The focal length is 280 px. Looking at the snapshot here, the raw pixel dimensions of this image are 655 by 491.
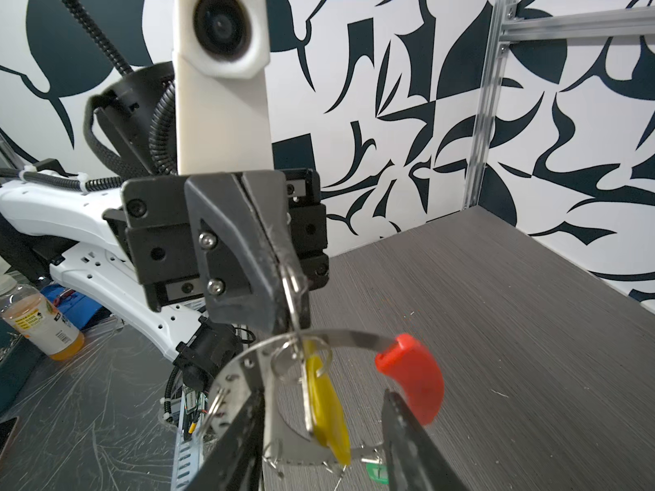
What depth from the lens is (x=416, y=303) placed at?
1.915 ft

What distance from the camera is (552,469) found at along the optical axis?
0.352 meters

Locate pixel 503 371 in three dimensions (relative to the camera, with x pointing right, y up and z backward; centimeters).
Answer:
(28.9, -19.4, -45.4)

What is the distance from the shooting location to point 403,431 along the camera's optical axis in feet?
0.241

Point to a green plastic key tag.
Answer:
(376, 471)

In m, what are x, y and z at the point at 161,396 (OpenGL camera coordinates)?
(-0.306, -0.259, -0.499)

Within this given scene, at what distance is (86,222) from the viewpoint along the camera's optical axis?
0.969 feet

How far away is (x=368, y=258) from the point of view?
71.8cm

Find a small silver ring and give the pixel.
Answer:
(292, 305)

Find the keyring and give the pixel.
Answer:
(346, 336)

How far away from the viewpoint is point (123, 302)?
37.6cm

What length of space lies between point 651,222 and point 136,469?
93.9 cm

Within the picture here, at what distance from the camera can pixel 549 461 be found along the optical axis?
35.9 centimetres

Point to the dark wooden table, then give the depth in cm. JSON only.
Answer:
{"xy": [546, 340], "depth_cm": 48.2}

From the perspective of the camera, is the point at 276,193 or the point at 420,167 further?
the point at 420,167

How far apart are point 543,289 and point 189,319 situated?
2.188ft

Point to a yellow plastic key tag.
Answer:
[327, 408]

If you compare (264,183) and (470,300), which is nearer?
(264,183)

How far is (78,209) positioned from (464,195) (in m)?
0.920

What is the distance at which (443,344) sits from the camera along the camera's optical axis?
0.504m

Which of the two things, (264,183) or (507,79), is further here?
(507,79)

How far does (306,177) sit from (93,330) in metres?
0.767
